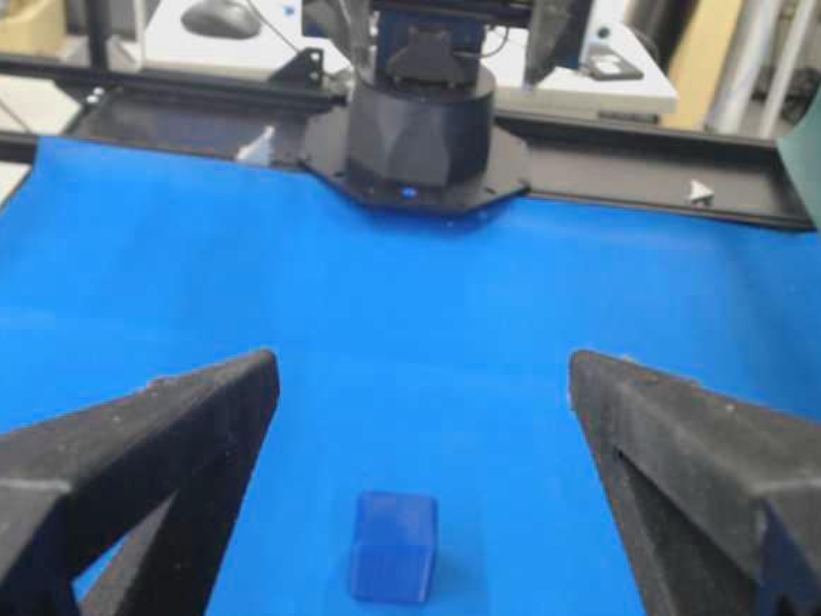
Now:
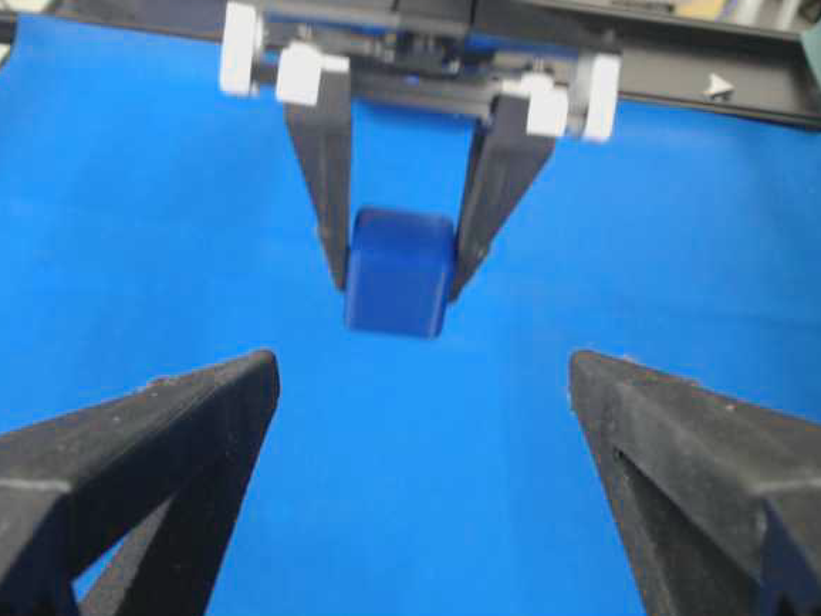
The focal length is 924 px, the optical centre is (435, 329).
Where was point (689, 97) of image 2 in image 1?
[671, 202]
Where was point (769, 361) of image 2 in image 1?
hidden
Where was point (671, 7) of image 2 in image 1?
[654, 118]
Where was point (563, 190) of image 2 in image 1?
[554, 291]
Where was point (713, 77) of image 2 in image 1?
[693, 183]
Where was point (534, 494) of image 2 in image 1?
[533, 581]
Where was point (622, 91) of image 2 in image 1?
[607, 198]
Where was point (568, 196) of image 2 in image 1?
[559, 296]
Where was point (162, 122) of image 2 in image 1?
[174, 234]
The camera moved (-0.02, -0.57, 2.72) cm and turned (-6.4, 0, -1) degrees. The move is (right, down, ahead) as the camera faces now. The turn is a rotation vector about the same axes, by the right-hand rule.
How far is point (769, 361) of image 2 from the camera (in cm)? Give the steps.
Same point in image 1: hidden, so can't triangulate
Depth by eye: about 56.1 cm
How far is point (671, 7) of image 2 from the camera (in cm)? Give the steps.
Same point in image 1: (654, 118)
Lens distortion: small
Without the rotation = (654, 118) rotated by (6.4, 0, 1) degrees = (666, 10)
Disparity in x = 666 - 671 = -5 px, too small to triangulate
Depth by eye: about 111.6 cm
